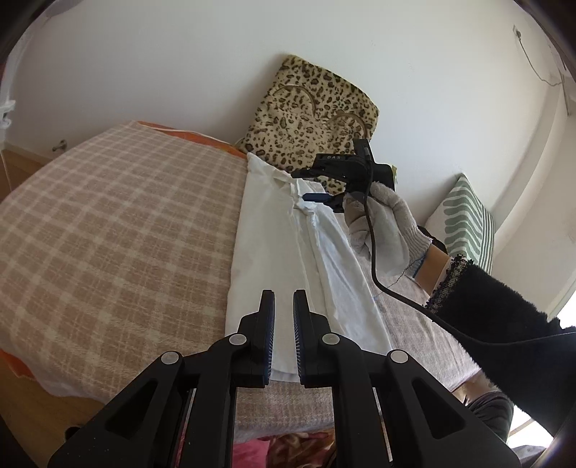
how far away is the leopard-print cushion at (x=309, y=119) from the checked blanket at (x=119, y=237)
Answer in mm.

~592 mm.

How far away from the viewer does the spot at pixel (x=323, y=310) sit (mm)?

~265 mm.

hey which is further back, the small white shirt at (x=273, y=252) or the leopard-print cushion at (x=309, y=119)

The leopard-print cushion.

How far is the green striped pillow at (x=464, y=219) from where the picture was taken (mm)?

~737 mm.

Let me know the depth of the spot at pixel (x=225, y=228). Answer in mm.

~304 mm.

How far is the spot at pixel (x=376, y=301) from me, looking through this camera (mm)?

~336 mm.

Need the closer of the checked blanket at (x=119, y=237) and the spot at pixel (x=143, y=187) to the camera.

The checked blanket at (x=119, y=237).

